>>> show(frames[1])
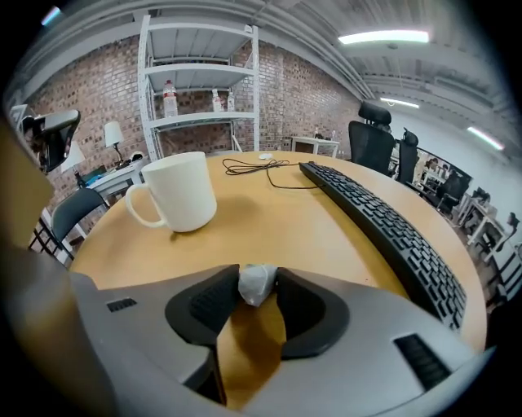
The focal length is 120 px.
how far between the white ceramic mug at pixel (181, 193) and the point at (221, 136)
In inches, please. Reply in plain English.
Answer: From the white ceramic mug at pixel (181, 193) to the point at (221, 136) it is 63.5 inches.
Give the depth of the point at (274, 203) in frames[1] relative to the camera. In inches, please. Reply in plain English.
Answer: From where the picture was taken, the point at (274, 203) in frames[1] is about 8.2 inches away.
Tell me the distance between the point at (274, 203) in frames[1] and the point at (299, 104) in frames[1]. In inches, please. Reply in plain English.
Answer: A straight line from the point at (274, 203) in frames[1] to the point at (299, 104) in frames[1] would be 91.8 inches long.
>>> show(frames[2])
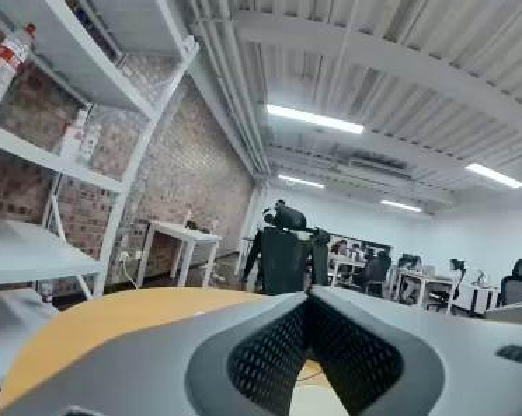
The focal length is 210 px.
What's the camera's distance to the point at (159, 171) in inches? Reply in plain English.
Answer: The camera is separated from the point at (159, 171) by 80.6 inches.
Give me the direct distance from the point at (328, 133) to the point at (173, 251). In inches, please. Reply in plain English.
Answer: Going straight from the point at (328, 133) to the point at (173, 251) covers 104.4 inches.
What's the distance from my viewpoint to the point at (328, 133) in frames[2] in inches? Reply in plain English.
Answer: The range from the camera to the point at (328, 133) in frames[2] is 112.2 inches.
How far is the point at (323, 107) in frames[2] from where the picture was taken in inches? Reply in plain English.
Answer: The distance between the lens and the point at (323, 107) in frames[2] is 101.6 inches.
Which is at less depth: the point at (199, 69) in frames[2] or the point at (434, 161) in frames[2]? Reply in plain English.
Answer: The nearer to the camera, of the point at (199, 69) in frames[2] and the point at (434, 161) in frames[2], is the point at (199, 69) in frames[2].
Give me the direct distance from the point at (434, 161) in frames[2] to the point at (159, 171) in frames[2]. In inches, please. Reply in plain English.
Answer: The 3D distance between the point at (434, 161) in frames[2] and the point at (159, 171) in frames[2] comes to 145.7 inches.
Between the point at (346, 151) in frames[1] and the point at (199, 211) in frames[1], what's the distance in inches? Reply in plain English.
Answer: The segment joining the point at (346, 151) in frames[1] and the point at (199, 211) in frames[1] has a length of 168.4 inches.
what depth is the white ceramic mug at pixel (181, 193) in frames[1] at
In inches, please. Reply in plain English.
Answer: The range from the camera to the white ceramic mug at pixel (181, 193) in frames[1] is 4.8 inches.
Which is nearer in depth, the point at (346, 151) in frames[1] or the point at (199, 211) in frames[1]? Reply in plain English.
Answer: From the camera's viewpoint, the closer of the point at (346, 151) in frames[1] and the point at (199, 211) in frames[1] is the point at (199, 211) in frames[1].
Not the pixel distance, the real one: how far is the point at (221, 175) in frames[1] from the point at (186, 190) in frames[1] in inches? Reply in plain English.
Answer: Measured in 3D, the distance from the point at (221, 175) in frames[1] to the point at (186, 190) in frames[1] is 8.6 inches.
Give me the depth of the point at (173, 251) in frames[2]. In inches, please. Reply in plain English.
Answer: The distance between the camera and the point at (173, 251) in frames[2] comes out to 104.7 inches.
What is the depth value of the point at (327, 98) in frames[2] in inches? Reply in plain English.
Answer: The image puts the point at (327, 98) in frames[2] at a depth of 90.2 inches.
